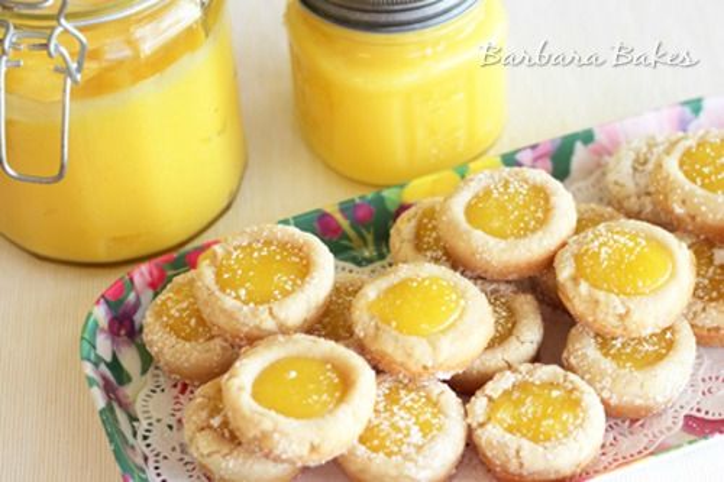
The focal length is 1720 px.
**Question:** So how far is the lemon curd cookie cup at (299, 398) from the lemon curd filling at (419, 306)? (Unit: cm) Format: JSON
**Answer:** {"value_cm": 5.4}

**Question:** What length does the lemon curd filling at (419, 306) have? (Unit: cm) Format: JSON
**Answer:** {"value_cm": 3.1}

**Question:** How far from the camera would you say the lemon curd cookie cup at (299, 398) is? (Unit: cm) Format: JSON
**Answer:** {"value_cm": 54.4}

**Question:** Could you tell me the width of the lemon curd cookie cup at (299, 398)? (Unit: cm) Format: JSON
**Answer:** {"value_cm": 4.8}

